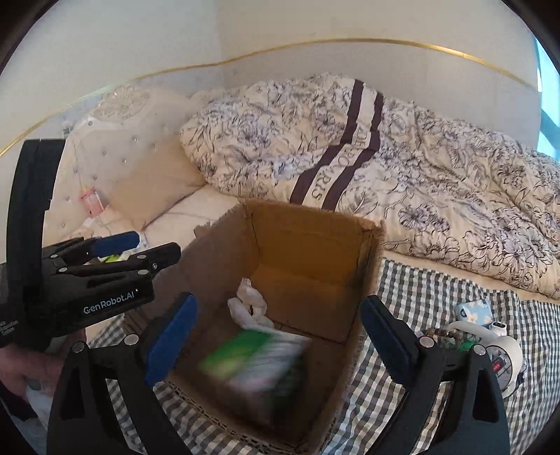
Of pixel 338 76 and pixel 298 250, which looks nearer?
pixel 298 250

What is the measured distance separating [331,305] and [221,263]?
0.190m

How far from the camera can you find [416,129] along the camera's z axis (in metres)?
0.605

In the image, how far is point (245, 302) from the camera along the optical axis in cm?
32.5

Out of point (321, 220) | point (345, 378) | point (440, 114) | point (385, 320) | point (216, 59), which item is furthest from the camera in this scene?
point (216, 59)

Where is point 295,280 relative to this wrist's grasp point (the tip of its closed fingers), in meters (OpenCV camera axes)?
(0.028, 0.046, 0.257)

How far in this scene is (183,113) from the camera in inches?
40.72

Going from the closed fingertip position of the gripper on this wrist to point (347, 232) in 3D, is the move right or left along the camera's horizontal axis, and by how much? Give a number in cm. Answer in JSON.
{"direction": "right", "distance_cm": 9.2}

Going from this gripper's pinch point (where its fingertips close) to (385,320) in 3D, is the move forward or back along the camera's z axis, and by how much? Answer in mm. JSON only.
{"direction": "back", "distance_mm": 41}

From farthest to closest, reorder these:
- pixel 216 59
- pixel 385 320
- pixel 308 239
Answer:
pixel 216 59, pixel 308 239, pixel 385 320

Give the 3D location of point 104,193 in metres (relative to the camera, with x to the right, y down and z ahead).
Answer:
(-0.848, -0.202, 0.775)

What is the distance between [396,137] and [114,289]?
2.748 feet

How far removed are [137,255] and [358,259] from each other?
0.928 feet

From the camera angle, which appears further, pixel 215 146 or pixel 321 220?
pixel 215 146

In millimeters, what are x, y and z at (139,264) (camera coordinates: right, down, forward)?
(-97, 20, 125)

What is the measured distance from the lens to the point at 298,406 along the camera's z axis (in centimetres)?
21.5

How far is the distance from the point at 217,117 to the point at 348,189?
21.11 inches

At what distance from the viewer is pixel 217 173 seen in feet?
2.295

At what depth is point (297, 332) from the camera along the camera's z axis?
307mm

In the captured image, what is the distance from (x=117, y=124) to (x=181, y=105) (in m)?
0.413

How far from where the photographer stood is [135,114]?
82.1 cm

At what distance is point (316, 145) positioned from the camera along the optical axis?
655mm

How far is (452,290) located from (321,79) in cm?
79.5

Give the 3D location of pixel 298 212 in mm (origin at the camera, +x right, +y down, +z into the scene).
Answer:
(27, -32, 311)

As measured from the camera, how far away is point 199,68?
3.566ft

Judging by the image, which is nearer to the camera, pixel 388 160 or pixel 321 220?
pixel 321 220

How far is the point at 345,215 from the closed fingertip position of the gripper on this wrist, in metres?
0.185
